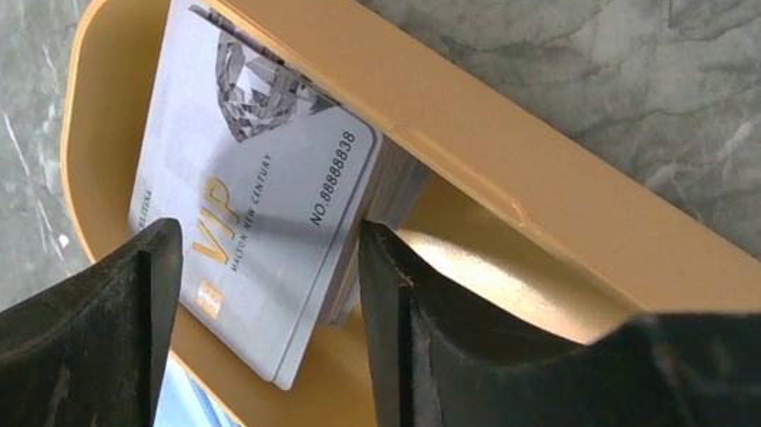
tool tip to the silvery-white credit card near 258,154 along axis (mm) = 8
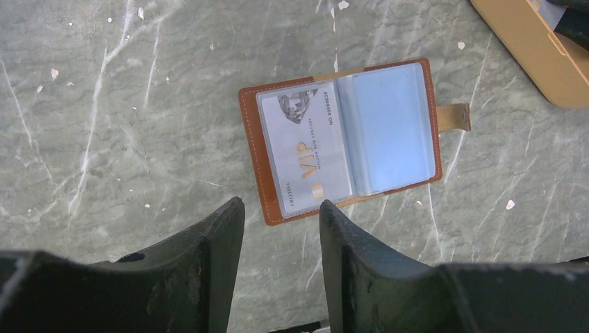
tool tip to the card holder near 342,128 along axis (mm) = 88
